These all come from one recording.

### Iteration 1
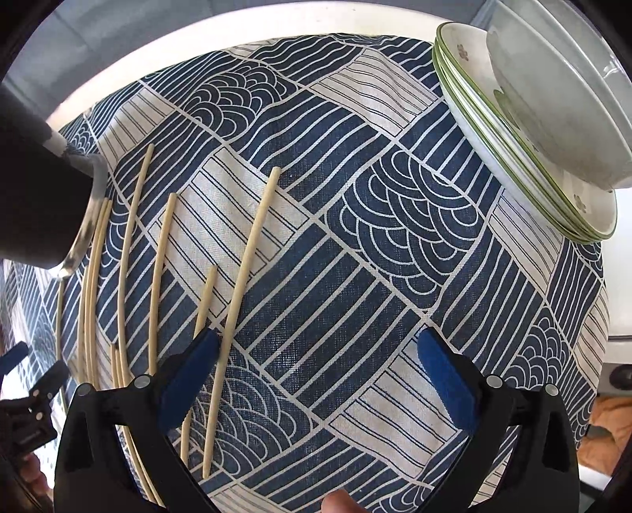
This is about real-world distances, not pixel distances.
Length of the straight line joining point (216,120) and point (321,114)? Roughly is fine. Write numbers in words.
Three inches.

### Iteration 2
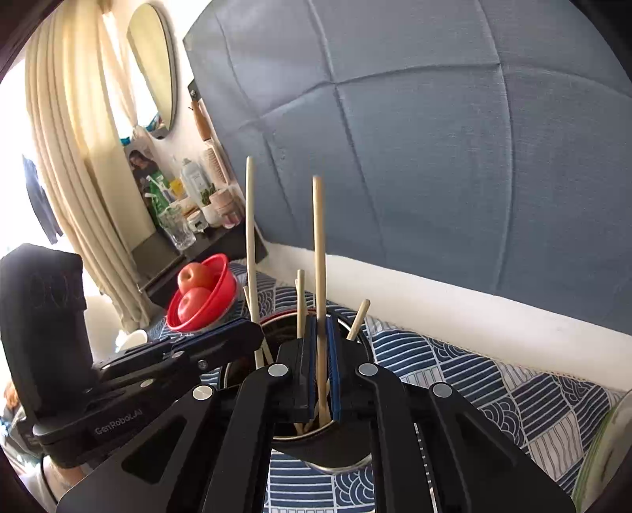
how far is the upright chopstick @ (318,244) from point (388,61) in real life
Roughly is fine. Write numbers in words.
Nine inches.
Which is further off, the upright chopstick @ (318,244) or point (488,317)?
Point (488,317).
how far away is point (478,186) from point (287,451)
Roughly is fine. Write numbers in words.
Twelve inches.

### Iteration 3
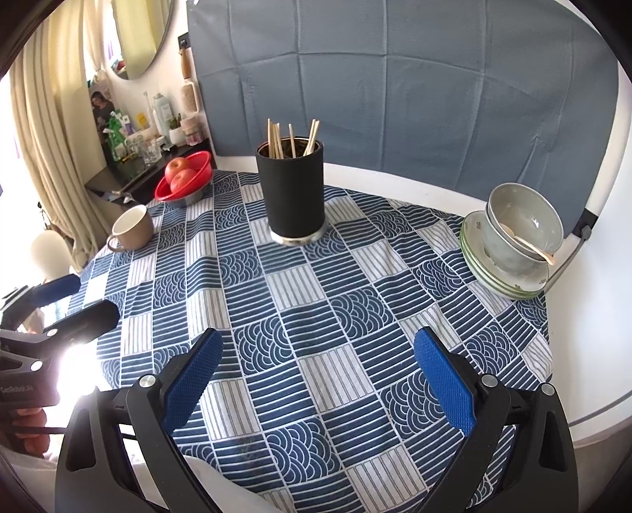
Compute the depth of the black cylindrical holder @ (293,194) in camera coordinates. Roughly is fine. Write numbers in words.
Fourteen inches.
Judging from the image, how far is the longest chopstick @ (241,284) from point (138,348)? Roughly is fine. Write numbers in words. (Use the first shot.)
Three inches.
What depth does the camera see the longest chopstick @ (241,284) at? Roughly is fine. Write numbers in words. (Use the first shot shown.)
Five inches.
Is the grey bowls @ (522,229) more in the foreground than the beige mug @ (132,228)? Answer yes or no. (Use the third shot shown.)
Yes.
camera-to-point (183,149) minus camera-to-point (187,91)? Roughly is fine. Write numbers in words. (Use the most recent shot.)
Five inches.
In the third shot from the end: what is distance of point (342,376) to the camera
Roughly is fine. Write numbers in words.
Four inches.
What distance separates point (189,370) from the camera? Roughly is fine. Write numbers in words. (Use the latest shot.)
Three inches.
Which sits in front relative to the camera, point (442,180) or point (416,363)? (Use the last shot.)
Point (416,363).
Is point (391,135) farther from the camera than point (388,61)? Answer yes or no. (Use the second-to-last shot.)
Yes.
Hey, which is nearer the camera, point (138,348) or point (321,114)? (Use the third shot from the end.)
Point (138,348).
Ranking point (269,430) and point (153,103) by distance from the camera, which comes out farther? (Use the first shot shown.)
Point (153,103).
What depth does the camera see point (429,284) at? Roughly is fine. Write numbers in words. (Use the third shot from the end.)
Five inches.
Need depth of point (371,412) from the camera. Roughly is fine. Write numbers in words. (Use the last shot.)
Ten inches.
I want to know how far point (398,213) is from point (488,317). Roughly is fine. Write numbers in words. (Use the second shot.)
Eight inches.
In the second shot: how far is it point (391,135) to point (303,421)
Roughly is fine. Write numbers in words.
Twelve inches.
